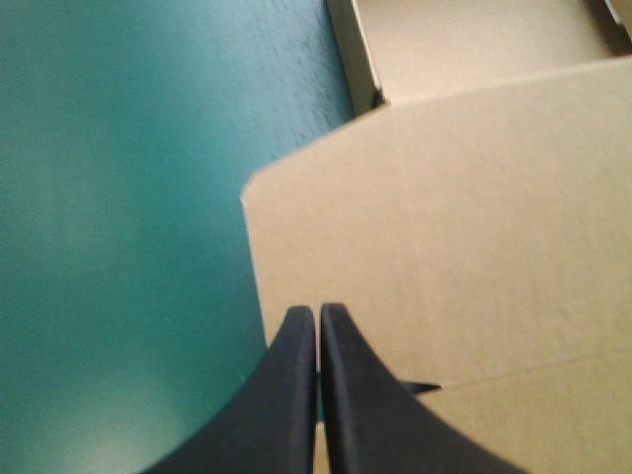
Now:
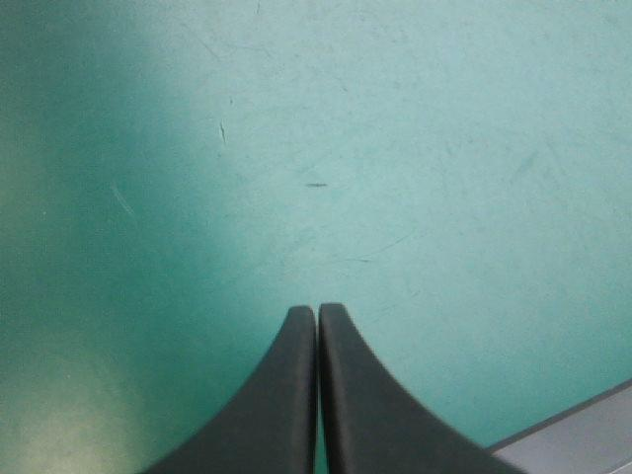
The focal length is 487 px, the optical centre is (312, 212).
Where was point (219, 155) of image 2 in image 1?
hidden
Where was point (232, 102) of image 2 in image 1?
hidden
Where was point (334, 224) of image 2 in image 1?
hidden
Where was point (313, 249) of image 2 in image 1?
hidden
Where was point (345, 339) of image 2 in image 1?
on the gripper
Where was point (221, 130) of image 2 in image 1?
hidden
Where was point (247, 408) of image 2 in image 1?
on the gripper
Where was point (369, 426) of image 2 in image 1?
on the gripper
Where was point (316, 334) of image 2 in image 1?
on the gripper
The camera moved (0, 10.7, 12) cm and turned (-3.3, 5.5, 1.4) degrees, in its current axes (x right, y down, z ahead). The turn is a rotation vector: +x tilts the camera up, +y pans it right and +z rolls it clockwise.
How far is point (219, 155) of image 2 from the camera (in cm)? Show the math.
Match in image 1: hidden, so can't triangulate
Depth ≈ 21.6 cm
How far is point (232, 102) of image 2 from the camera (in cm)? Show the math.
Match in image 1: hidden, so can't triangulate
Depth ≈ 22.2 cm
